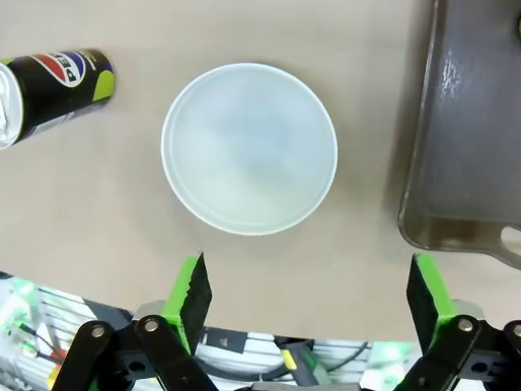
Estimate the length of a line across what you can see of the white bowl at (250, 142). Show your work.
Physical size ~ 11.3 cm
Opposite edges: (161, 149), (337, 149)
Size in the image = 337 - 161 = 176 px
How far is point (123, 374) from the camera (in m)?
0.089
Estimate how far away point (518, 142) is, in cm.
26.4
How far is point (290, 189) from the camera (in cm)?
28.6
